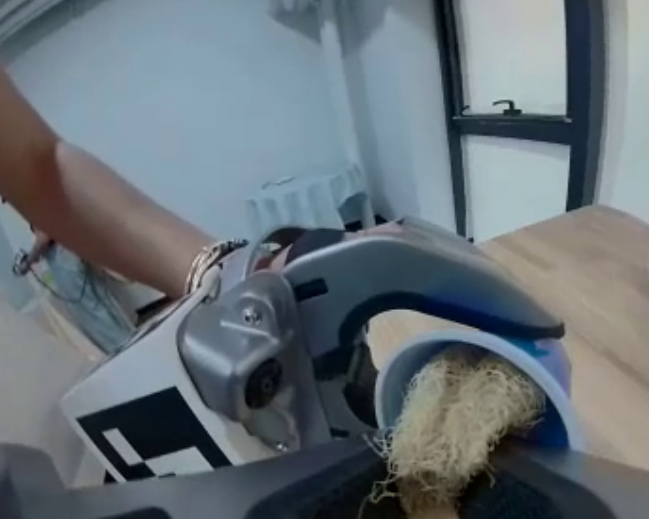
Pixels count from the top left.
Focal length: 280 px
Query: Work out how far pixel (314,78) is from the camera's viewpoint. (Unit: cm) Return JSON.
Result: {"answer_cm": 211.7}
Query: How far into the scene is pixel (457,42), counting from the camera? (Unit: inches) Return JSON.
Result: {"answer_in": 48.3}
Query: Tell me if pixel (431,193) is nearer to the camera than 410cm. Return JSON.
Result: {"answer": true}
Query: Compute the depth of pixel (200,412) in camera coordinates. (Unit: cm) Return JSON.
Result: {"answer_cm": 9.4}
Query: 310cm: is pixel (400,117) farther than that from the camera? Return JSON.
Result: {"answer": false}
